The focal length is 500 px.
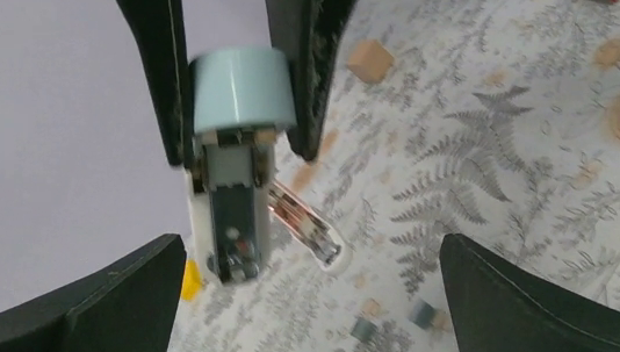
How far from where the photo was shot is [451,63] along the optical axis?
0.410 metres

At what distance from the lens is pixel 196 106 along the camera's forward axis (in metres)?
0.103

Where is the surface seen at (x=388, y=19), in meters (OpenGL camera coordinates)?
(0.088, 0.176, -0.558)

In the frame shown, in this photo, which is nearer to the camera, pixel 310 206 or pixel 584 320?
pixel 584 320

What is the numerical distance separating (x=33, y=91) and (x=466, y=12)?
0.469 m

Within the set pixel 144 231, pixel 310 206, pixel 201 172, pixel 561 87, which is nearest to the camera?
pixel 201 172

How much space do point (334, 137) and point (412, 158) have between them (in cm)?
13.3

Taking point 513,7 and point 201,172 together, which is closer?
point 201,172

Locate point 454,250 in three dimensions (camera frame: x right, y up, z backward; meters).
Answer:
(0.039, -0.020, -0.133)

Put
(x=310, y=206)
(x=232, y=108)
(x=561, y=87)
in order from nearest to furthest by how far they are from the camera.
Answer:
(x=232, y=108) → (x=561, y=87) → (x=310, y=206)

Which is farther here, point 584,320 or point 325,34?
point 325,34

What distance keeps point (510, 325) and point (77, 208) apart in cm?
61.2

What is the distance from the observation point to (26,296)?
0.620m

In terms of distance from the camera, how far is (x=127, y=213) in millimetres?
638

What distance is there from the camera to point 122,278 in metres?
0.102

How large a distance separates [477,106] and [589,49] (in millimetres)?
79

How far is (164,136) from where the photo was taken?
105mm

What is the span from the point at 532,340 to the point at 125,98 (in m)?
0.590

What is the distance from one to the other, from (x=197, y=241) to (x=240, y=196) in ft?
0.073

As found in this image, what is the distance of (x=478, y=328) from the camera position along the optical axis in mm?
113

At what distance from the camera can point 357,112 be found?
0.491 m

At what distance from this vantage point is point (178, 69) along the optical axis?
0.323 ft

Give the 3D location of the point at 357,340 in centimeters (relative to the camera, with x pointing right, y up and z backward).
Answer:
(3.0, -10.5, -31.6)
